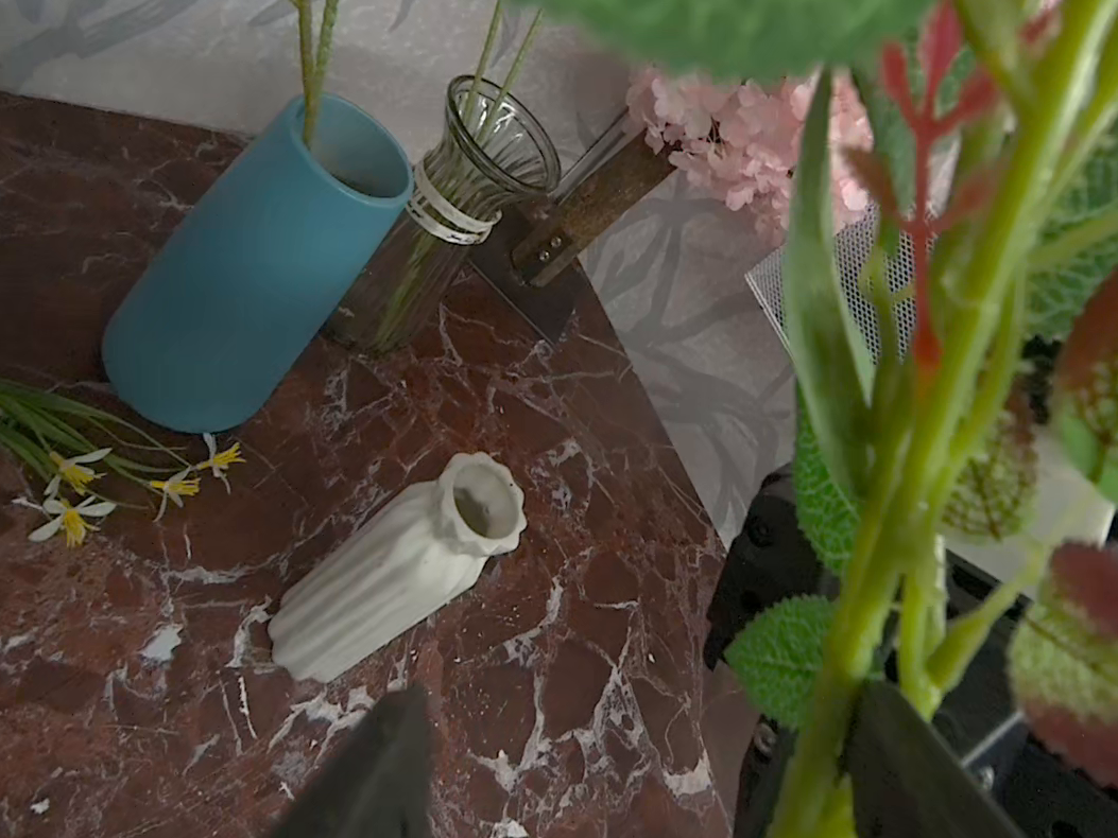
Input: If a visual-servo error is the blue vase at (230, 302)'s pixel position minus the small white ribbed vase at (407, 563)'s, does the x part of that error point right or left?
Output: left
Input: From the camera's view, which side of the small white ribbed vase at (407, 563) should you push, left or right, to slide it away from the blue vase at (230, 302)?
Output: left
